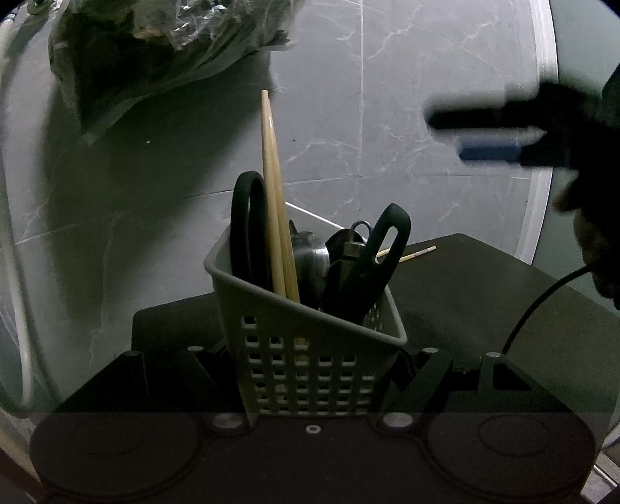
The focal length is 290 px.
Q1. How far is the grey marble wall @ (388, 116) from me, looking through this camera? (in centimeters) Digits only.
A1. 42.5

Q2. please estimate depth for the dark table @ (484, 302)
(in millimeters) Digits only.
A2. 375

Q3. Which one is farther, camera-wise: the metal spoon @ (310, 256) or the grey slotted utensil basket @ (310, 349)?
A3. metal spoon

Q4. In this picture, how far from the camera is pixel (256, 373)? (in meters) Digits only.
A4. 0.113

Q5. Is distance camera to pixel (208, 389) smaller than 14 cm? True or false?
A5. True.

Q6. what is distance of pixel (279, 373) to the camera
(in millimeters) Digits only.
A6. 114

